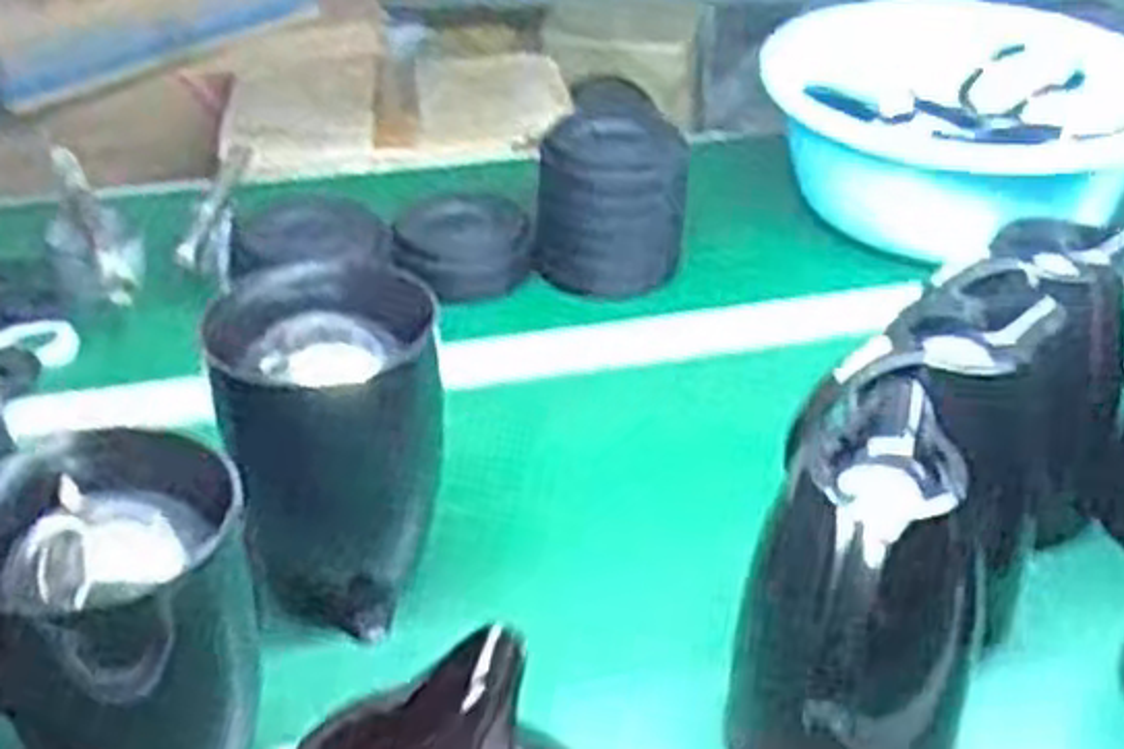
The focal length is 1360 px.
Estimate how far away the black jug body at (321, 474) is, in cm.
82.3
